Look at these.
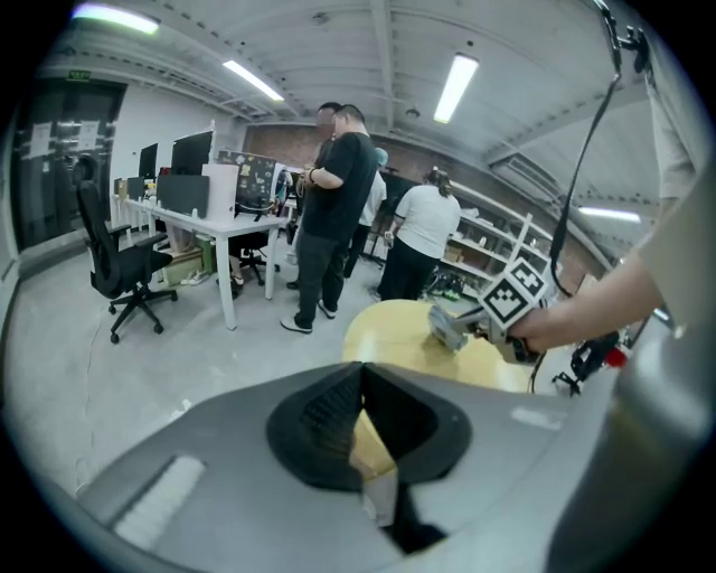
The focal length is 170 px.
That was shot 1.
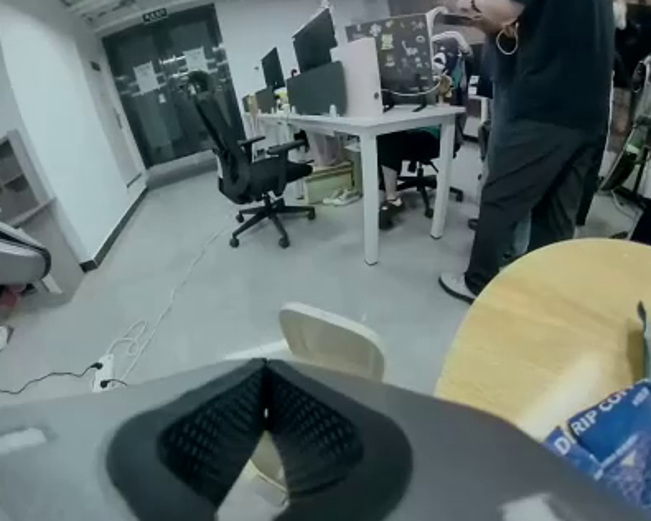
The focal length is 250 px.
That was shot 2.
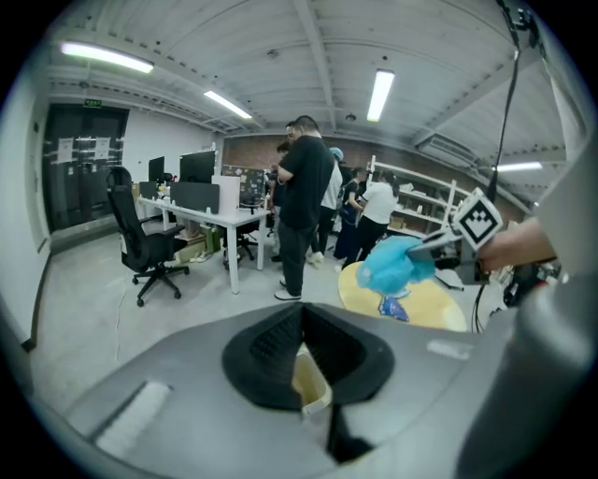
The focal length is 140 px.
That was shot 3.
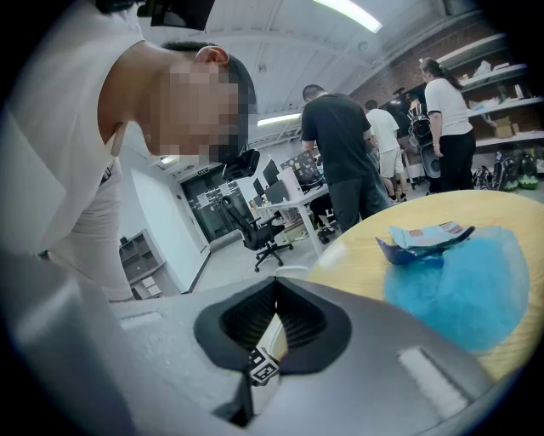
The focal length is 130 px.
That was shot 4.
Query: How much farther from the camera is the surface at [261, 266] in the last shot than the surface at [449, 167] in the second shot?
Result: 21.6 inches
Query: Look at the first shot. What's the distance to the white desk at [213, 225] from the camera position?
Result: Approximately 28.8 inches
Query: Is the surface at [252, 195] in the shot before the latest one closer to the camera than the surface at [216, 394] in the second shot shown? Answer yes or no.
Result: No
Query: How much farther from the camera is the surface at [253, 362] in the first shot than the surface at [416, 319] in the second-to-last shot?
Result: 21.4 inches
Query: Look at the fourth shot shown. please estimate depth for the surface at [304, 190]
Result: Approximately 60.5 inches
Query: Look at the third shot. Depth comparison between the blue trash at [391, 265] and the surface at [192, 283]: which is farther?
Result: The surface at [192, 283]
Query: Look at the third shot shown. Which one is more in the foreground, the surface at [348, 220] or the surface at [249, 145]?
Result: The surface at [348, 220]
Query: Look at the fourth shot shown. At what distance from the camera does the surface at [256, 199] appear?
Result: Approximately 113.7 inches
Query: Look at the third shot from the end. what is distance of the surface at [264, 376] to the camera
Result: Approximately 4.0 inches
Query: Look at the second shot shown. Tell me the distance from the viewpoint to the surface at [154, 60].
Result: Approximately 99.7 inches
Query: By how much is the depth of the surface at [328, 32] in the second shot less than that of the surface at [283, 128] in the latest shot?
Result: 104.0 inches
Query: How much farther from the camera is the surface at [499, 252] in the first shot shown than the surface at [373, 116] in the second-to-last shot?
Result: 47.7 inches
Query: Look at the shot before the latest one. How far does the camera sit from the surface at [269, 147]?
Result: Approximately 144.3 inches
